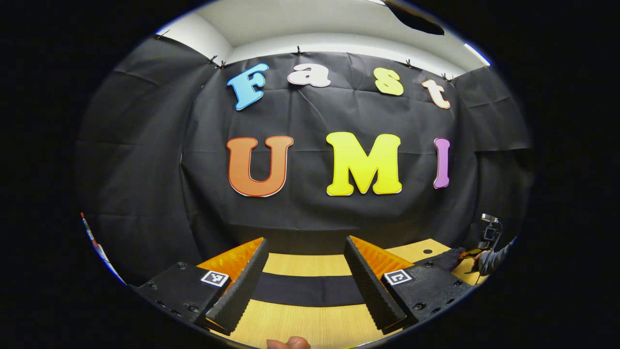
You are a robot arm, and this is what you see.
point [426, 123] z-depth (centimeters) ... 53.1
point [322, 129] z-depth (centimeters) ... 60.1
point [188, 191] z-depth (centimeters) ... 61.5
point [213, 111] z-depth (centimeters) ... 61.7
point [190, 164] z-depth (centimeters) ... 59.9
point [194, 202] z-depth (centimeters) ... 62.5
